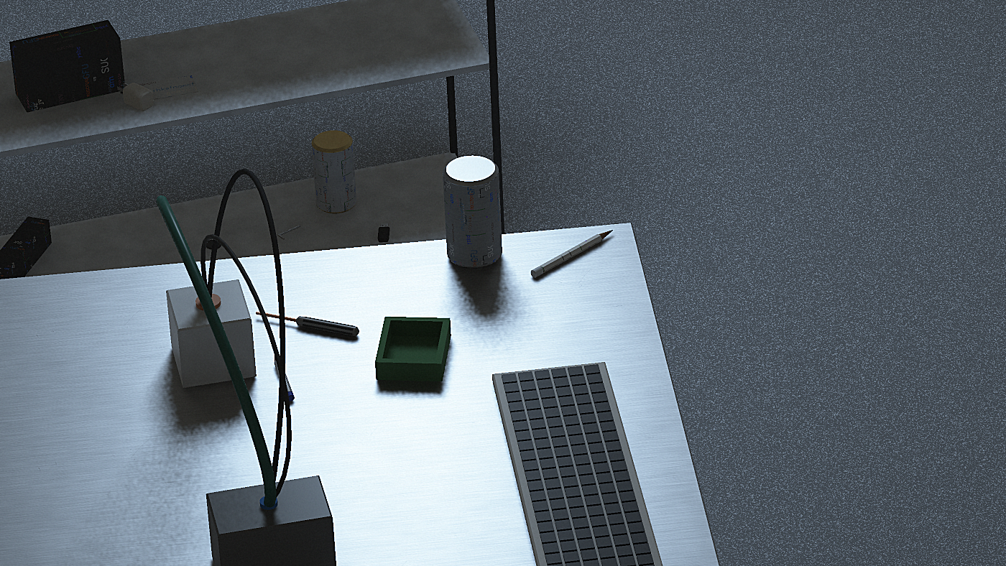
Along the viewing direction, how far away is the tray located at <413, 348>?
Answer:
14.7 feet.
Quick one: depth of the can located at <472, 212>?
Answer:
15.0 feet.
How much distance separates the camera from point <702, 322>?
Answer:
19.7 feet.
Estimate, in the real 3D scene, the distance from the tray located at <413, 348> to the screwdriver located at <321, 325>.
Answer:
0.4 feet.
